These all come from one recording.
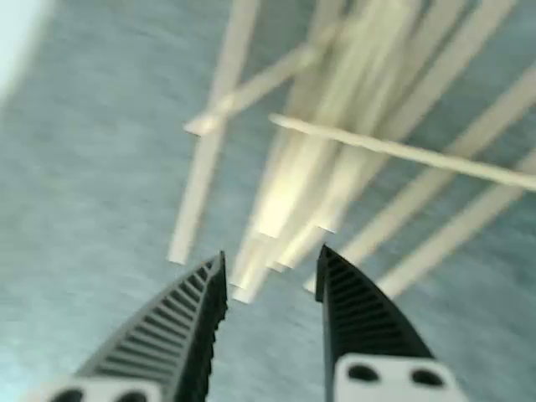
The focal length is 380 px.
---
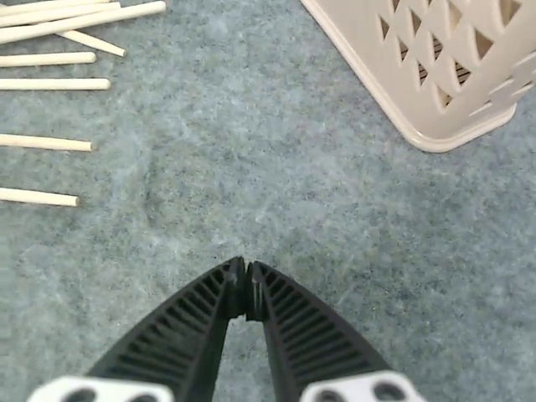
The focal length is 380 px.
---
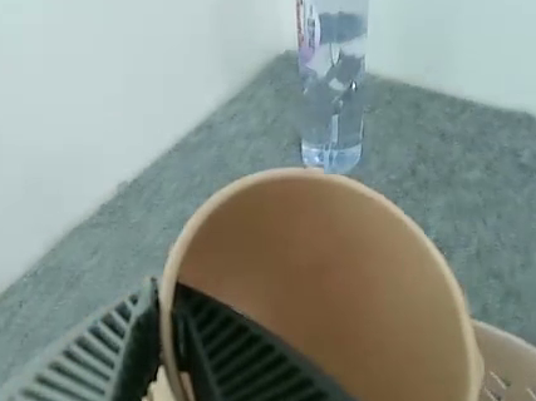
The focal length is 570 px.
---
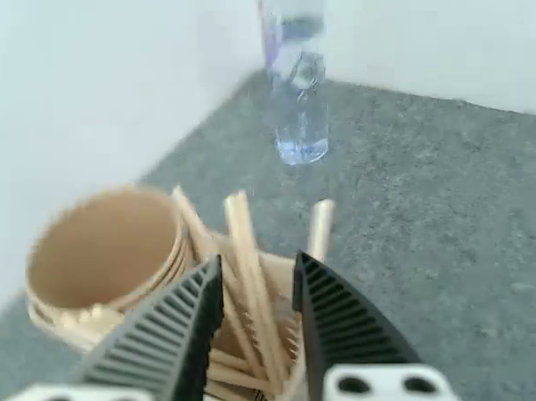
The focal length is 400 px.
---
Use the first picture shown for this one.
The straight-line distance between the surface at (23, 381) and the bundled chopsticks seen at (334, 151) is 33.6 centimetres.
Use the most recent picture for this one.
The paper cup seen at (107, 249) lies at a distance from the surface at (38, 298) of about 4.5 centimetres.
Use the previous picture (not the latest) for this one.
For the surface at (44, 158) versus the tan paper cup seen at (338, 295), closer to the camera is the tan paper cup seen at (338, 295).
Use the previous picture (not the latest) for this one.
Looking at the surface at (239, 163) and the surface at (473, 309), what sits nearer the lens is the surface at (473, 309).
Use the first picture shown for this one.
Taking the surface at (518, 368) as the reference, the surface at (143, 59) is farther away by 7.2 centimetres.
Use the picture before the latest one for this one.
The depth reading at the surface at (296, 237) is 16.0 centimetres.
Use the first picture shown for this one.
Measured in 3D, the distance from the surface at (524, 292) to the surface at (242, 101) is 18.9 centimetres.
